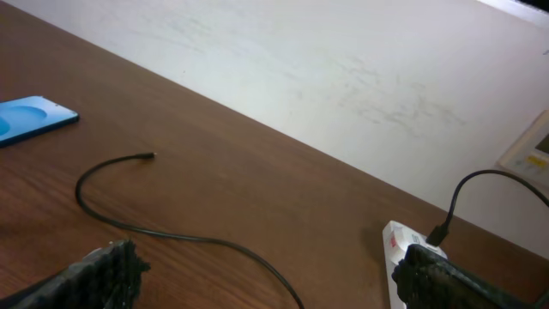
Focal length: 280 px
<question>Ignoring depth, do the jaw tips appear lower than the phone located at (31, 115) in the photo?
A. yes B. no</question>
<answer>A</answer>
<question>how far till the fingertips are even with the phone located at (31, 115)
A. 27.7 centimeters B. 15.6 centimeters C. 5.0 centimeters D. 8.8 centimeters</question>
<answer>A</answer>
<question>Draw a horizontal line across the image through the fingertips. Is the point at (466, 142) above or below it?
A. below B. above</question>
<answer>B</answer>
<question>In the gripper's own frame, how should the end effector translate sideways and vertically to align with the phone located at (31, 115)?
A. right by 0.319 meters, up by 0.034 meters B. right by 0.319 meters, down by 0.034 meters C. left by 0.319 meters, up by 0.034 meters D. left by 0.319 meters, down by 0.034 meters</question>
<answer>D</answer>
